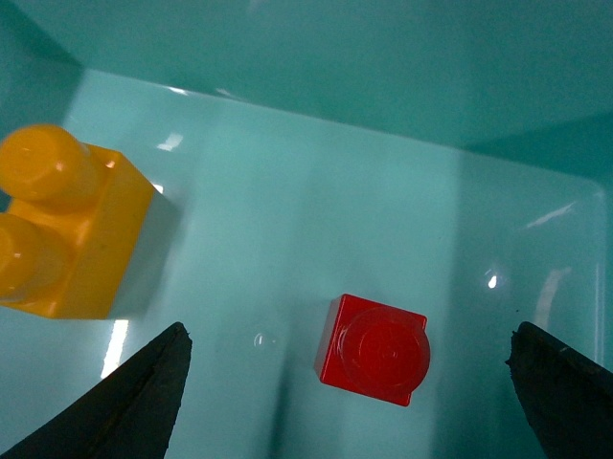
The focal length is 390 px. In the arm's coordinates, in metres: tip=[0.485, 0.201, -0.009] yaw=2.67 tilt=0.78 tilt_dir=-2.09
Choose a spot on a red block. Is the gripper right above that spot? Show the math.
Red block: at (376, 349)
Where the gripper would land: (336, 327)
Error right in the image: about 0.010 m
Error up in the image: about -0.006 m
Image right, in the arm's axes = (cos(yaw), sin(yaw)) = (cos(2.67), sin(2.67)) = (-0.891, 0.454)
Image up, in the arm's axes = (-sin(yaw), cos(yaw)) = (-0.454, -0.891)
Move = error right * image right + error up * image up = 0.010 * (-0.891, 0.454) + (-0.006) * (-0.454, -0.891) = (-0.006, 0.010) m
New position = tip + move = (0.485, 0.201) + (-0.006, 0.010) = (0.479, 0.211) m
Length of the move = sqrt((-0.006)^2 + 0.010^2) = 0.012 m
Lined up (within 0.02 m)? 0.012 < 0.02, so yes
